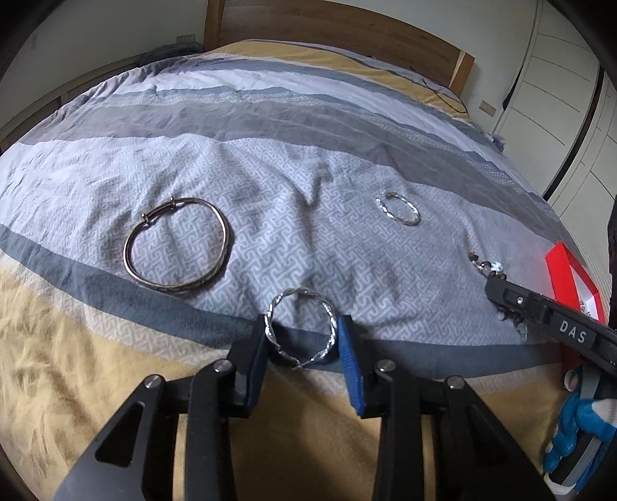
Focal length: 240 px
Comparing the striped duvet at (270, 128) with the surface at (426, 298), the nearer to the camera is the surface at (426, 298).
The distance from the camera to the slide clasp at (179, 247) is 0.125 metres.
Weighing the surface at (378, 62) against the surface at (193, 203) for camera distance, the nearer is the surface at (193, 203).
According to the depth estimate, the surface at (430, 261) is 0.158 metres from the camera.
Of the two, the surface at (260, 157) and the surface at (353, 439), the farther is the surface at (260, 157).
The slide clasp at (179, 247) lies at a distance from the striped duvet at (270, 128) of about 0.185 metres.
